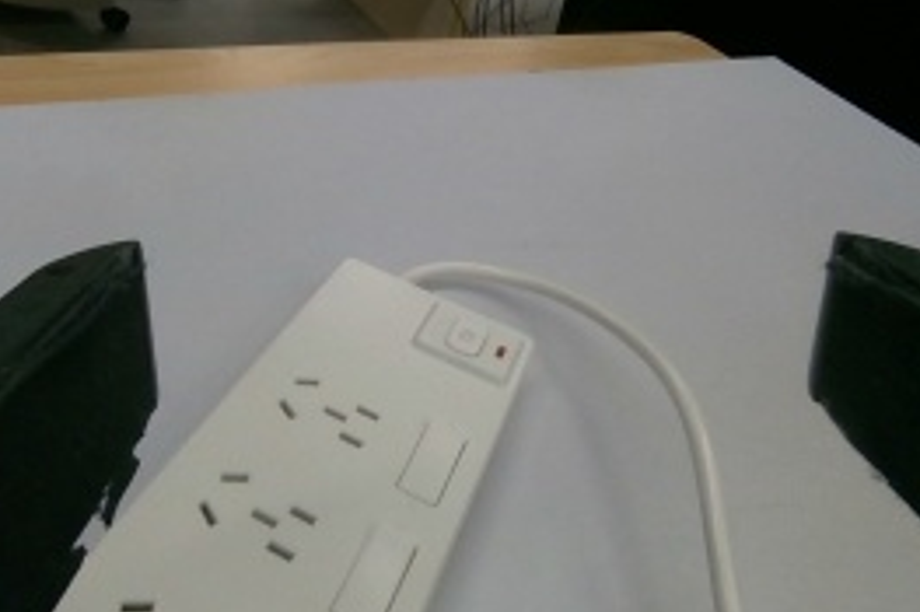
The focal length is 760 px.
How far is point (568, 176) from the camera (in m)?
0.45
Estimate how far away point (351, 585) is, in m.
0.21
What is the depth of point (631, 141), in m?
0.51
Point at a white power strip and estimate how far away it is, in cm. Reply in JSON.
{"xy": [281, 543], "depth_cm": 21.1}
